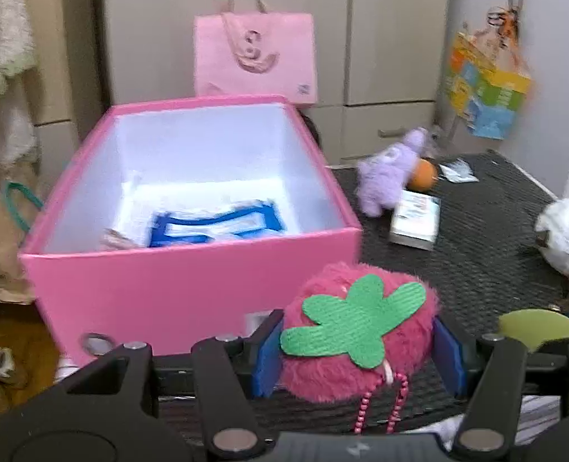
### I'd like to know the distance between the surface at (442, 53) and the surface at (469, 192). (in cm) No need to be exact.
Approximately 98 centimeters.

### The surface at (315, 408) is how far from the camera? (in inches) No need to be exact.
Looks like 10 inches.

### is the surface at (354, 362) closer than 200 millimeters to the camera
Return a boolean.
true

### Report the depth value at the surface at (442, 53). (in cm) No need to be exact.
Roughly 125 centimeters from the viewpoint.

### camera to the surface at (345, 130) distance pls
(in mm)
Its depth is about 1326 millimeters.

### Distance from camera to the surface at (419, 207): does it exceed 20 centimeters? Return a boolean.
true

